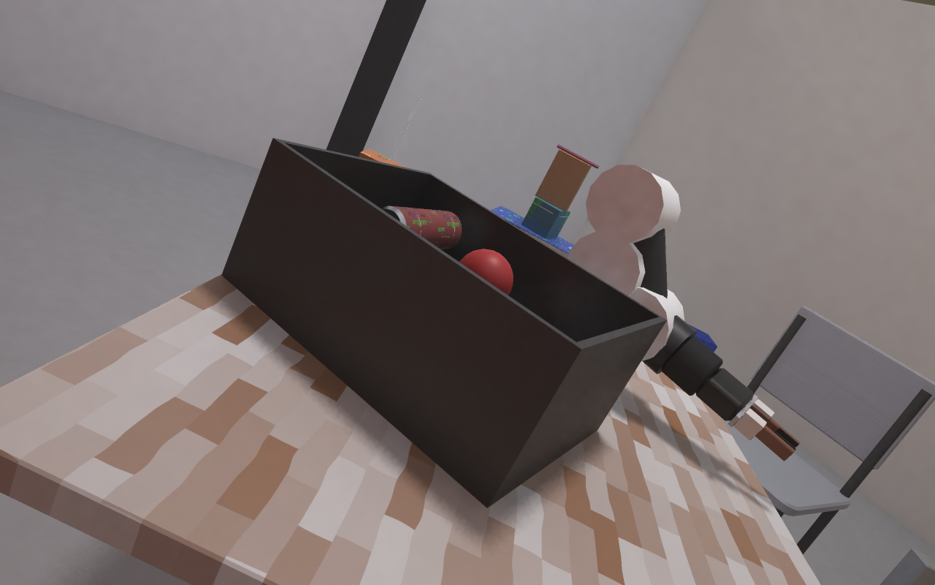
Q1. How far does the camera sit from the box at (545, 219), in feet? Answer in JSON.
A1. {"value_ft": 3.6}

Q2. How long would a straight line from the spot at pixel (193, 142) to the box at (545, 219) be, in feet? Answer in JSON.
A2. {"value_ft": 9.6}

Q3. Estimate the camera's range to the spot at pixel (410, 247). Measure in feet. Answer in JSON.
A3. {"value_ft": 1.9}

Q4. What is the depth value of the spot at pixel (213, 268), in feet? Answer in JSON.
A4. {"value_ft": 7.5}

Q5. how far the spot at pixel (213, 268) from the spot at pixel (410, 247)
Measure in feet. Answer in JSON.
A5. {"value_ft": 6.3}

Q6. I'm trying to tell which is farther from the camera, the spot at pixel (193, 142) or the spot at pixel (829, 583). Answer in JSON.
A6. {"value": "spot at pixel (193, 142)"}

